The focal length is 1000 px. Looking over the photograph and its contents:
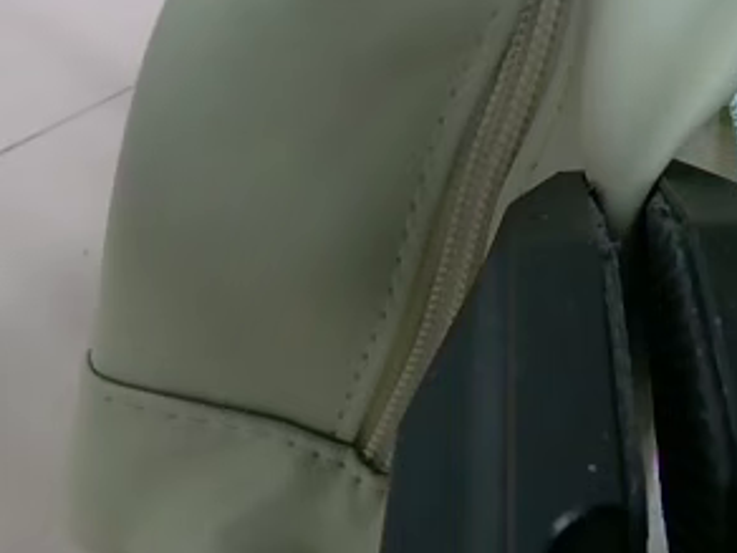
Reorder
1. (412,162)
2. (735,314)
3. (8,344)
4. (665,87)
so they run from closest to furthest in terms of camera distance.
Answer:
1. (735,314)
2. (665,87)
3. (412,162)
4. (8,344)

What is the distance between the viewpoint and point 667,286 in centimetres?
7.4

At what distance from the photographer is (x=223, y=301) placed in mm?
134

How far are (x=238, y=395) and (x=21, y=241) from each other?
6.51 inches

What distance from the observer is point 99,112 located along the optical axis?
1.088ft

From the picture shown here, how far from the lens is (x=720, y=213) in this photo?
76mm

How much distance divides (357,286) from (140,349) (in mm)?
35

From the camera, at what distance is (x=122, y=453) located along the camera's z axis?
0.154 m

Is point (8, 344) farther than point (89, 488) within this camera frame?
Yes

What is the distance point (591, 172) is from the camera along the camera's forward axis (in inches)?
3.54

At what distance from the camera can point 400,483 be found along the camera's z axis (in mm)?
65

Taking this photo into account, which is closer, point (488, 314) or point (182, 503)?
point (488, 314)

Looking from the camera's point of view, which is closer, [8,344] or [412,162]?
[412,162]

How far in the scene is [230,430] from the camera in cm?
14.3

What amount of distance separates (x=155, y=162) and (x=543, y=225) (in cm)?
6.9

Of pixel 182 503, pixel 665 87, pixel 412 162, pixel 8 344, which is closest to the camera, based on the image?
pixel 665 87

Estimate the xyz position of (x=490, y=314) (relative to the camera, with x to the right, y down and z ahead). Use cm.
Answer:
(0.9, 0.3, 7.0)

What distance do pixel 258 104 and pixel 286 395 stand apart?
0.040m

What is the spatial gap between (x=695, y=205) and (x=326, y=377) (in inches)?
2.68

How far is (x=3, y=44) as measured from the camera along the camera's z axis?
1.159 ft

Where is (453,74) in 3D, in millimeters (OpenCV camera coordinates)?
(10, -23, 113)

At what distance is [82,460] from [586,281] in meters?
0.114

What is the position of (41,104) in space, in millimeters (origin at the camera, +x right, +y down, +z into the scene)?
(-102, -55, 331)
